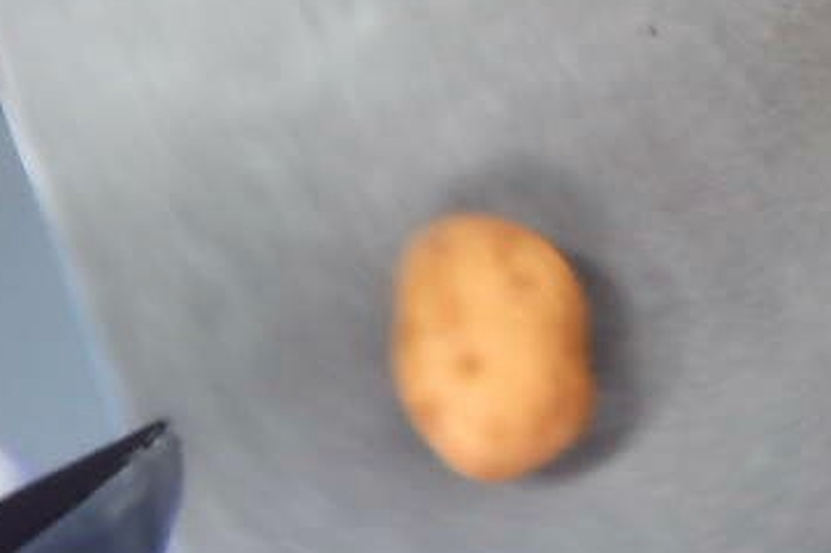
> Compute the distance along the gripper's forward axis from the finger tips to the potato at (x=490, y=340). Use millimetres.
About 167 millimetres
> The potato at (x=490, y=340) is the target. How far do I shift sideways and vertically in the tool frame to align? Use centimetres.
Left: 2.0 centimetres, then down: 6.8 centimetres
